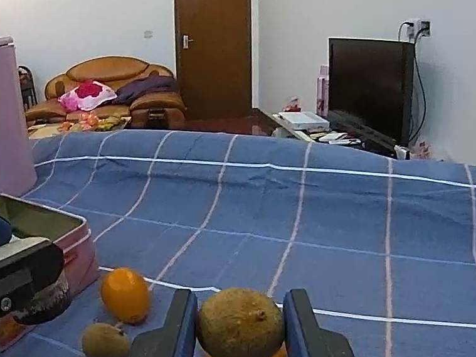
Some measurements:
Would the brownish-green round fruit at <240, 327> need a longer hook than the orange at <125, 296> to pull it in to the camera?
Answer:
No.
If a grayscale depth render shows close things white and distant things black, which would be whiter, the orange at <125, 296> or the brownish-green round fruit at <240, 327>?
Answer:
The brownish-green round fruit.
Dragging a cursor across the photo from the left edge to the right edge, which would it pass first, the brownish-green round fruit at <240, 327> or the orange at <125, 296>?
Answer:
The orange.
